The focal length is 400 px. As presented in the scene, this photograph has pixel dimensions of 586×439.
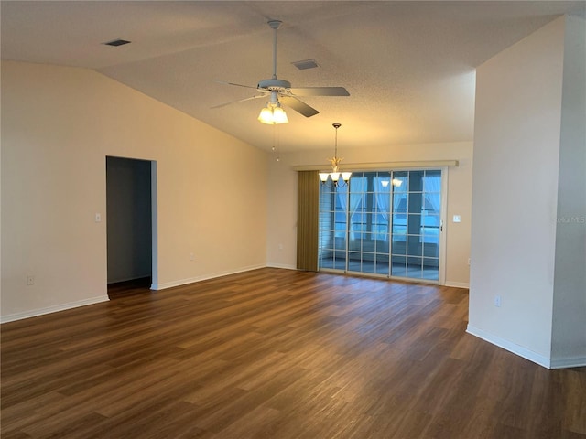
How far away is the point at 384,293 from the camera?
6707mm

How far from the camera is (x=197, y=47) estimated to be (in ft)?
14.7

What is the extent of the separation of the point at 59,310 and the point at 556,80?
633 cm

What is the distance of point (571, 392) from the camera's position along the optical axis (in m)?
3.14

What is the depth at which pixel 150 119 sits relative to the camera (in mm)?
6492

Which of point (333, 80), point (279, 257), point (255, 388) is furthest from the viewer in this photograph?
point (279, 257)

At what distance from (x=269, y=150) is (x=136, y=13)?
5644mm

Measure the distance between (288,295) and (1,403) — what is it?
410 cm

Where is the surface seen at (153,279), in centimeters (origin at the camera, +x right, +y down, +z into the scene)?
(-240, 103, 680)

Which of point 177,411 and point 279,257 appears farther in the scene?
point 279,257

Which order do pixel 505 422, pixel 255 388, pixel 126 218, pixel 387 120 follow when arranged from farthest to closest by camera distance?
pixel 126 218, pixel 387 120, pixel 255 388, pixel 505 422

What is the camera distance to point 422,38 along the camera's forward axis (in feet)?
12.8

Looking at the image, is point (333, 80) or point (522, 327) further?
point (333, 80)

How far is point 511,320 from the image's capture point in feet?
13.3

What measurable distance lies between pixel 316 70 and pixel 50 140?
3.61m

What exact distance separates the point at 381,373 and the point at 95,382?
2.42 meters

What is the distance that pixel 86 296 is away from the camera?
18.8 ft

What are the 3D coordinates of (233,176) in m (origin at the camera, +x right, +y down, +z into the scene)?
(-1.26, -0.89, 8.30)

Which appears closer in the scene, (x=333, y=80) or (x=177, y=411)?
(x=177, y=411)

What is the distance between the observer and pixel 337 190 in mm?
8703

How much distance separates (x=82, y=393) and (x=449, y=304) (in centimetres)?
496

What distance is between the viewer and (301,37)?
13.3 ft

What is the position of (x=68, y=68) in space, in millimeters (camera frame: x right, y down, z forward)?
(-3045, -2053, 5359)
